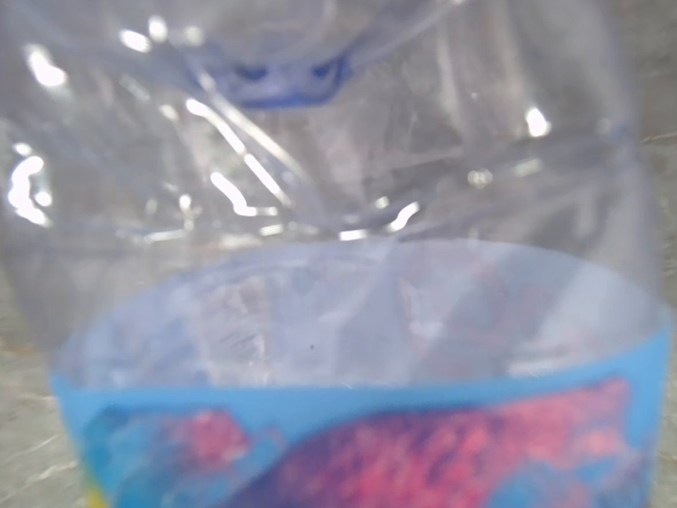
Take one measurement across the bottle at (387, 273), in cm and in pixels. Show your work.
Real size ≈ 22.8 cm
Edges: (9, 273), (659, 273)
Apparent size = 659 - 9 = 650 px
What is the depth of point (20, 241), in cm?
14.2
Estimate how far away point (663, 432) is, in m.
0.13
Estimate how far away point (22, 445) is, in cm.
16.2
